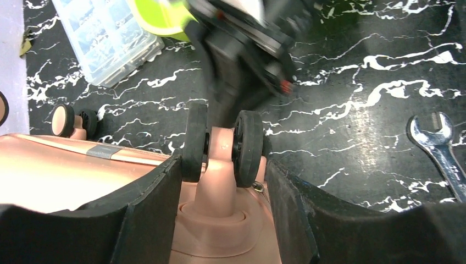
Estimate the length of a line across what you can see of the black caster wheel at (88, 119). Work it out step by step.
Physical span: about 4.9 cm
Edges: (85, 108), (94, 134)
Apparent span = sqrt((94 - 85)^2 + (134 - 108)^2) = 28 px
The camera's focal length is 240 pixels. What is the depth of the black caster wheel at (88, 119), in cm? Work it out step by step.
Depth = focal length * physical span / apparent span = 240 * 4.9 / 28 = 42.0 cm
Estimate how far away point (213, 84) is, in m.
0.201
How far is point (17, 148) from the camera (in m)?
0.201
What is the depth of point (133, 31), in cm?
36.5
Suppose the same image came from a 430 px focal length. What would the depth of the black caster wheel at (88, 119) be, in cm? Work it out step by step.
Depth = focal length * physical span / apparent span = 430 * 4.9 / 28 = 75.2 cm
